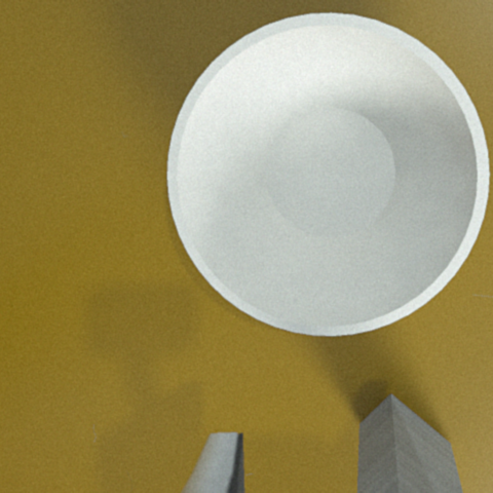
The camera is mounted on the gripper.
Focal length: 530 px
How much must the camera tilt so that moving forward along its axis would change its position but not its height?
around 71 deg
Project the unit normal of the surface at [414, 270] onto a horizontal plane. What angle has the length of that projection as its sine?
around 60 deg
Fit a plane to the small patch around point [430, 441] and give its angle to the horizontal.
around 90 deg
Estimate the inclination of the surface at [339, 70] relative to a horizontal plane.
around 54 deg
